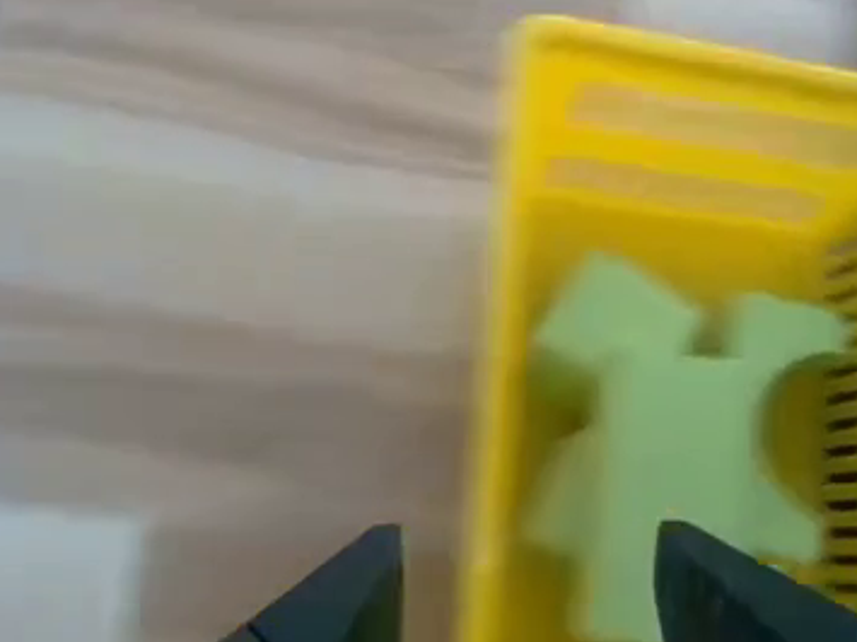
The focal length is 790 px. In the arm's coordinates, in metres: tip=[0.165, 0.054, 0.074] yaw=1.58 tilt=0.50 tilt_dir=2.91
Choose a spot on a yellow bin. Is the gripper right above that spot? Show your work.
Yellow bin: at (737, 153)
Spot straight below the gripper: (498, 548)
Error right in the picture: about 0.064 m
Error up in the picture: about 0.095 m
Picture right, in the arm's axes = (cos(yaw), sin(yaw)) = (cos(1.58), sin(1.58)) = (-0.009, 1.000)
Picture up, in the arm's axes = (-sin(yaw), cos(yaw)) = (-1.000, -0.009)
Move = error right * picture right + error up * picture up = 0.064 * (-0.009, 1.000) + 0.095 * (-1.000, -0.009) = (-0.096, 0.063) m
Goal = tip + move = (0.165, 0.054) + (-0.096, 0.063) = (0.069, 0.117) m
Distance to move = sqrt((-0.096)^2 + 0.063^2) = 0.115 m
Lined up (within 0.02 m)? 0.115 >= 0.02, so no
